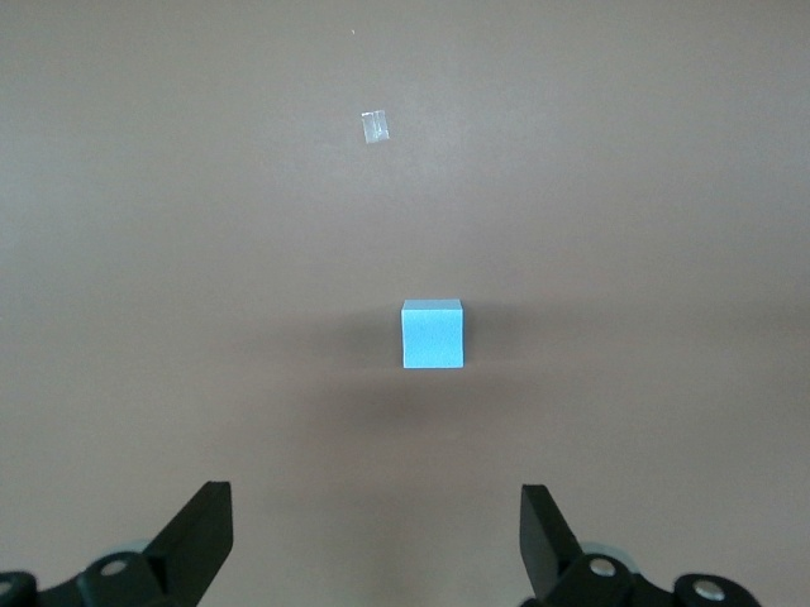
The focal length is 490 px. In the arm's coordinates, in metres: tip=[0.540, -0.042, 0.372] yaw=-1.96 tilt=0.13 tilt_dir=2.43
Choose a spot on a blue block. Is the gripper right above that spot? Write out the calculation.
Blue block: pixel (432, 321)
Going straight down, the gripper lands at: (413, 292)
Gap right in the image ≈ 0.020 m
Gap up in the image ≈ -0.019 m
Image right, in the arm's axes = (cos(yaw), sin(yaw)) = (cos(-1.96), sin(-1.96)) = (-0.379, -0.925)
Image up, in the arm's axes = (-sin(yaw), cos(yaw)) = (0.925, -0.379)
Move = gap right × image right + gap up × image up = 0.020 × (-0.379, -0.925) + (-0.019) × (0.925, -0.379) = (-0.025, -0.011) m
Goal = tip + move = (0.540, -0.042) + (-0.025, -0.011) = (0.515, -0.053) m
Length of the move = √((-0.025)² + (-0.011)²) = 0.027 m
Lined up (within 0.02 m)? 0.027 ≥ 0.02, so no
